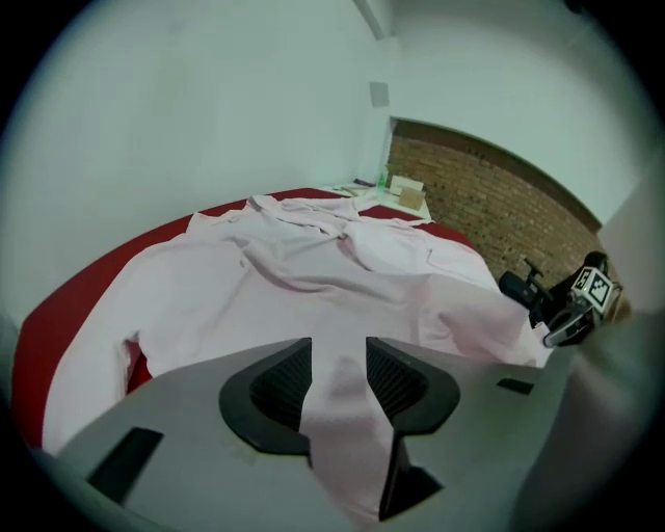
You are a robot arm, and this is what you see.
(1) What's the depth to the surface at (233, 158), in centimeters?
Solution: The camera is 39.8cm from the surface at (233, 158).
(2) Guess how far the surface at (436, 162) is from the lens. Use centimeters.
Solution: Its depth is about 112.5cm.
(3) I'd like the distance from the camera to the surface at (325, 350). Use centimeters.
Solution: It's 12.4cm away.
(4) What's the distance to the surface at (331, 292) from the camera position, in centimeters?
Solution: It's 18.1cm away.
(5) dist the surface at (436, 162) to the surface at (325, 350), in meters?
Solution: Looks like 1.677m.
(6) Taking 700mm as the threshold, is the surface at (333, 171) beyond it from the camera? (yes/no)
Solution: Yes
